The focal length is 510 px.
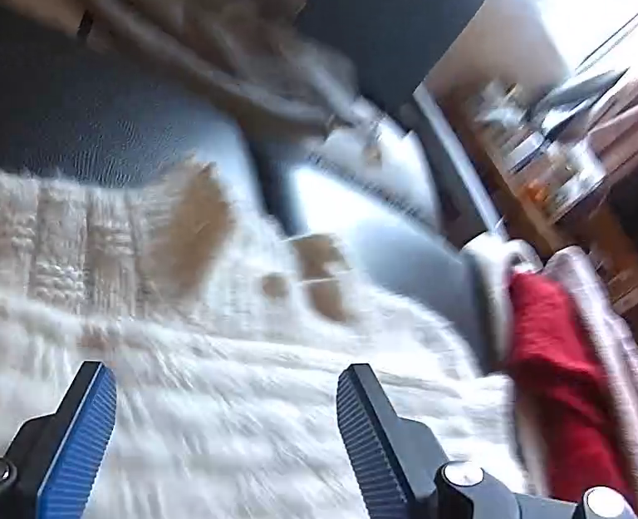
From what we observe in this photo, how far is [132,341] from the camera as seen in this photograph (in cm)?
18.5

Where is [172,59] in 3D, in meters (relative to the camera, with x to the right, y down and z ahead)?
(-0.154, -0.218, 0.511)

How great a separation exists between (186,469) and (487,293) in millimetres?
472

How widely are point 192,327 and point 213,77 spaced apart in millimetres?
416

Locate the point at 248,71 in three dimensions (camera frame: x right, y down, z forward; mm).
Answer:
(-84, -236, 611)

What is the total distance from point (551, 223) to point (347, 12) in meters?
1.050

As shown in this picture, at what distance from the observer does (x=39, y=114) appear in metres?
0.213

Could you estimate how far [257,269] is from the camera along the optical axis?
0.265 metres

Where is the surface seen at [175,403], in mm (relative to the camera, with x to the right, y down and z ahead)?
(-53, 56, 184)

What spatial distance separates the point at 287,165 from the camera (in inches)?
14.92

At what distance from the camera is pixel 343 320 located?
0.301 meters

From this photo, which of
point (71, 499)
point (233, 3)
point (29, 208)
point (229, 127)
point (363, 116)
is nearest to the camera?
point (71, 499)

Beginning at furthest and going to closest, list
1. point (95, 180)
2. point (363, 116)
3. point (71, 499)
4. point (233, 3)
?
point (363, 116) → point (233, 3) → point (95, 180) → point (71, 499)

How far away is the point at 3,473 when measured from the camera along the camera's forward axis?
65 mm

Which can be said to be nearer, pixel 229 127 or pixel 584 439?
pixel 229 127

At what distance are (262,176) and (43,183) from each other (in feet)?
0.557

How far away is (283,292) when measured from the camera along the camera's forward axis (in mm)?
270

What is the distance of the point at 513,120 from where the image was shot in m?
1.409

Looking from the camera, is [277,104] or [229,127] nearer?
[229,127]

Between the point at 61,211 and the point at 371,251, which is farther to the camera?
the point at 371,251

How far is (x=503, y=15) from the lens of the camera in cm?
131.8

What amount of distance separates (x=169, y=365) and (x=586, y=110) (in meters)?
1.789

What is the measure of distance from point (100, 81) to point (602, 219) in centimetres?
242.0
